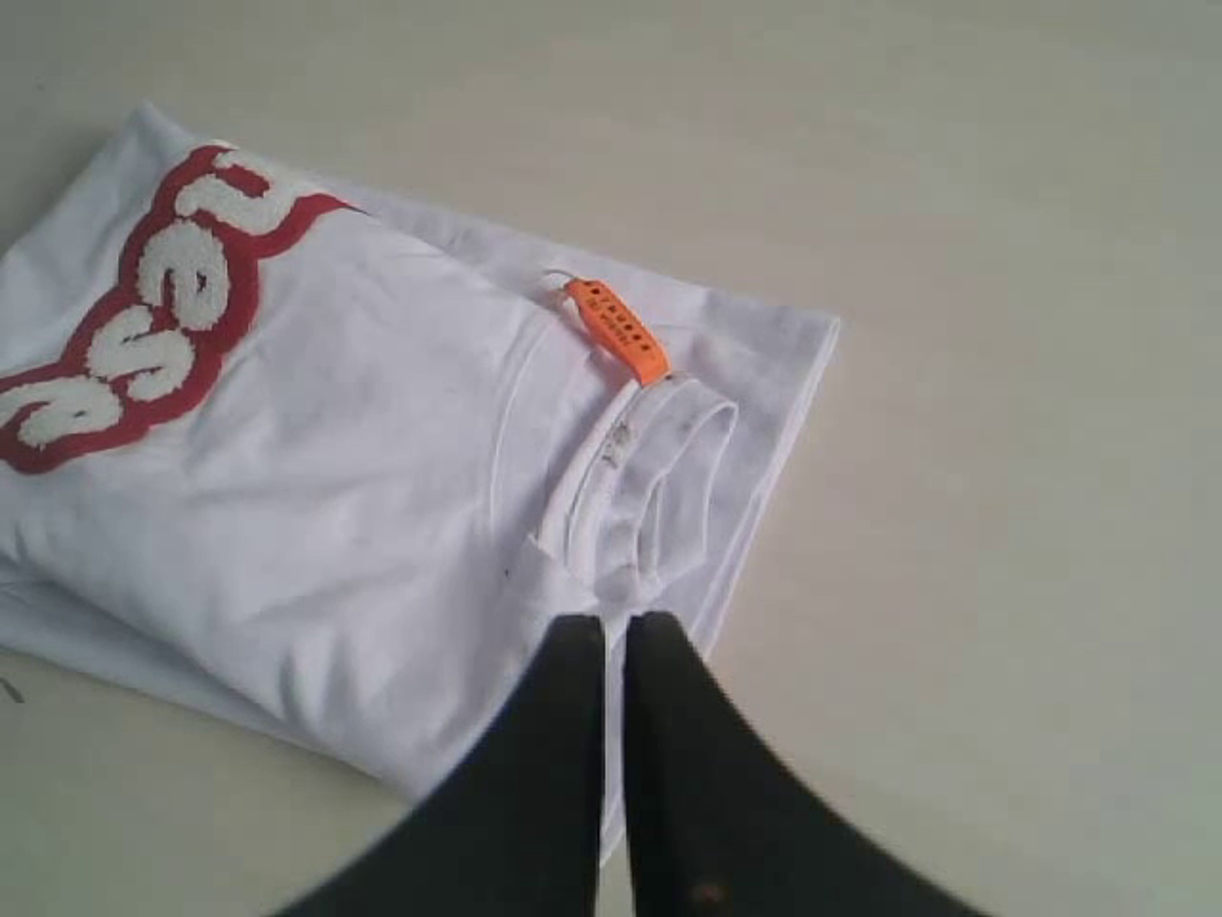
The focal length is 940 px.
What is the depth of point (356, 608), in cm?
30.9
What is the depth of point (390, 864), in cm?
6.6
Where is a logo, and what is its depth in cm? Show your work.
Pixel: (138, 363)
Endpoints: (32, 473), (279, 171)
Apparent size = sqrt((279 - 32)^2 + (473 - 171)^2) = 390 px
Actual size ≈ 15.3 cm
Depth = focal length * actual size / apparent size = 940 * 15.3 / 390 = 36.9 cm
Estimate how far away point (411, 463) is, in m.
0.342
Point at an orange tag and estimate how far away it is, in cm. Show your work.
Pixel: (613, 323)
Endpoints: (568, 280), (663, 375)
Apparent size = sqrt((663 - 568)^2 + (375 - 280)^2) = 134 px
Actual size ≈ 5.4 cm
Depth = focal length * actual size / apparent size = 940 * 5.4 / 134 = 37.9 cm
